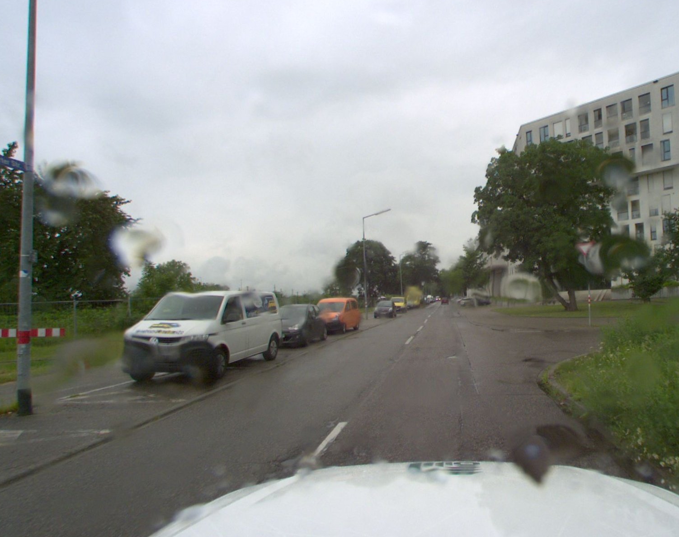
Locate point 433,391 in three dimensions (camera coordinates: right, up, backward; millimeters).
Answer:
(1565, -2000, -6970)

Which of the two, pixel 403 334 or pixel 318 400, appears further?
pixel 403 334

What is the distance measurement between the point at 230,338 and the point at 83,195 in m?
29.4

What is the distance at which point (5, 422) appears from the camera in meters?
7.43

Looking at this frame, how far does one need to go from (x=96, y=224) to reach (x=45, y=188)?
12.1 ft

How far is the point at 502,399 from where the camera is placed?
6.04 metres

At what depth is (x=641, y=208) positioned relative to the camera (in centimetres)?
4978

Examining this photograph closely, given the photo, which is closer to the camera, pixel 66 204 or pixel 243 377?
pixel 243 377

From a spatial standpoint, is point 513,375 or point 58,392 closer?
point 513,375

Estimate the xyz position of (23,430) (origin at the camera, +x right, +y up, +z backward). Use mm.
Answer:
(-4085, -2181, -6886)

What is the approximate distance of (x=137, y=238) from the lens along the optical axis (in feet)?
126

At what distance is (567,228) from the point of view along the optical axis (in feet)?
83.9

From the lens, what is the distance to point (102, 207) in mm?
35678

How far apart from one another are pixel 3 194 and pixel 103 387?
28.3 metres

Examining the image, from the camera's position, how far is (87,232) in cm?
3456

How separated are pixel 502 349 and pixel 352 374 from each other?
499 centimetres

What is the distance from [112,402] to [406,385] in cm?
524

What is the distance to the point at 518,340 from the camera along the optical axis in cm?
1375

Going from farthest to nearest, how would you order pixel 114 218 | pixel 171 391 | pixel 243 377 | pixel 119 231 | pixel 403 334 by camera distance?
pixel 119 231 > pixel 114 218 > pixel 403 334 > pixel 243 377 > pixel 171 391

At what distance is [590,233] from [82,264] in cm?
3434

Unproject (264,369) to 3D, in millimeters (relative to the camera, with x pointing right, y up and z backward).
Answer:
(-1703, -2482, -11331)

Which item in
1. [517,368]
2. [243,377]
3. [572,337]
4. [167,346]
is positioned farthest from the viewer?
[572,337]

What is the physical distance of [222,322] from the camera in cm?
1071
